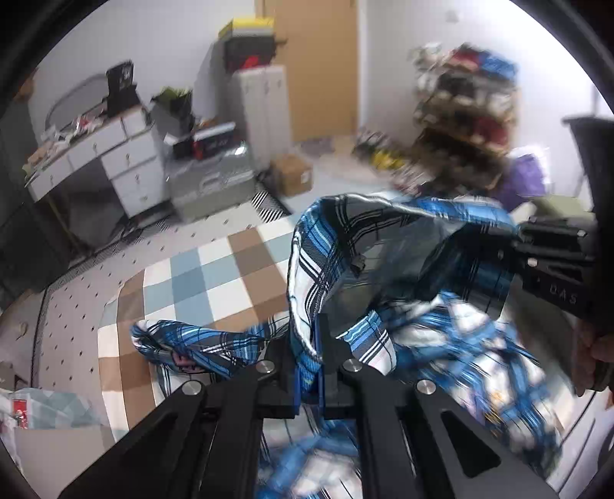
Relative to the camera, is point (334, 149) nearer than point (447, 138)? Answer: no
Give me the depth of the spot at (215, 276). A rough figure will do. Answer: about 398 mm
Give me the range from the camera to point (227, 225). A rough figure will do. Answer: about 1166 mm
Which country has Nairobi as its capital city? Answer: Kenya
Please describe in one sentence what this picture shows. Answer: A black gripper is positioned over blue, black and white patterned fabric on a checked surface, in a room with white drawers and a rack of shoes in the background.
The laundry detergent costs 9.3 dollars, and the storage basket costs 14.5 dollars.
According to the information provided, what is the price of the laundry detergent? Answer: 9.3 dollars
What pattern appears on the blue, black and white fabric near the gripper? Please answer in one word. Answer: Plaid
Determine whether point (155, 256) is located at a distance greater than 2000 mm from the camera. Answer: no
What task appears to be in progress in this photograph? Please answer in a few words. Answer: Handling or folding fabric
